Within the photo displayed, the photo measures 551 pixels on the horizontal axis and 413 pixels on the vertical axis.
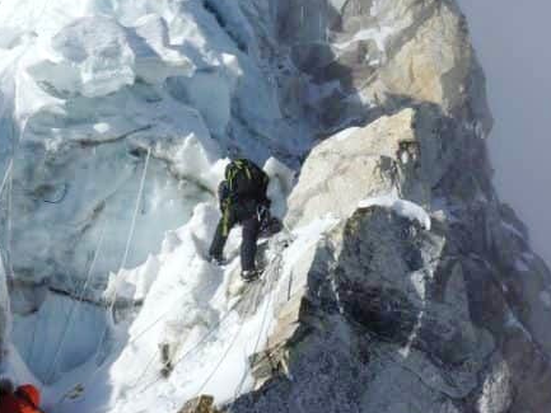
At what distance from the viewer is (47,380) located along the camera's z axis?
796 centimetres

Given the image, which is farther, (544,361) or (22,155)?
(544,361)

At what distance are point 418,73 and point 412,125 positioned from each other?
35.6ft

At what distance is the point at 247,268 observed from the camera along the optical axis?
7.74 m

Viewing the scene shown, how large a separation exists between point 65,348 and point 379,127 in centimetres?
500

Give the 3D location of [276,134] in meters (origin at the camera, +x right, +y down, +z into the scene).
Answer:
(-0.02, -1.59, 15.14)

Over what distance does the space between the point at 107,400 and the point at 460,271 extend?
13.6 feet

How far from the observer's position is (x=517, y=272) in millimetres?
17811

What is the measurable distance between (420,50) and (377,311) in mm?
14130

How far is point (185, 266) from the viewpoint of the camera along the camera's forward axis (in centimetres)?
839

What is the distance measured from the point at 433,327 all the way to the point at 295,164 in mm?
8073

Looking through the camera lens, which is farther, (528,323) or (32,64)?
(528,323)

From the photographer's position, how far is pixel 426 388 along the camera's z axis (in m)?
7.33

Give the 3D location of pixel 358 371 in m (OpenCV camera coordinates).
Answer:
(0.77, 1.62, 6.95)

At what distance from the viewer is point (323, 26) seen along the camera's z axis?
22.3 m

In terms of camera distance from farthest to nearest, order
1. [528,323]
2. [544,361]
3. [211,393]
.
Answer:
[528,323] > [544,361] > [211,393]

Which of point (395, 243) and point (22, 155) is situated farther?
point (22, 155)

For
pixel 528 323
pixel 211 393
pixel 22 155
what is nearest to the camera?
pixel 211 393

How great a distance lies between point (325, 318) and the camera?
6.79m

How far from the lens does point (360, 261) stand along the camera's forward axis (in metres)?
7.23

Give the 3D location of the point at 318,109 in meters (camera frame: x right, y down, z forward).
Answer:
(1.08, -2.60, 18.82)

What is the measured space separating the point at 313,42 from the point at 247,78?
25.4 ft

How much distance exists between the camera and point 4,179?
9.08 m
